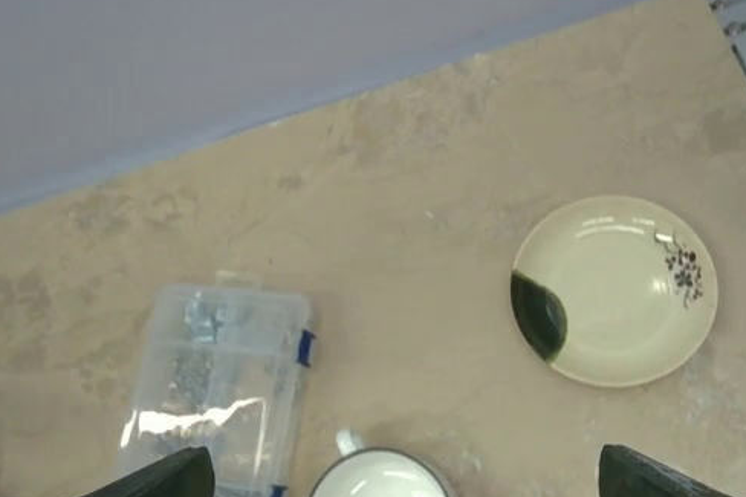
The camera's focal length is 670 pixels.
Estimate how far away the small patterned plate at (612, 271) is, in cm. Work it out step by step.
Real span: about 15.3 cm
Opposite edges: (511, 291), (717, 291)
Span in pixels = 717 - 511 = 206 px
Depth = focal length * real span / span in pixels = 670 * 15.3 / 206 = 49.8 cm
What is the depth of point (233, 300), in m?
0.550
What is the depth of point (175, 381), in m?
0.561
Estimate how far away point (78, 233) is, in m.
0.645
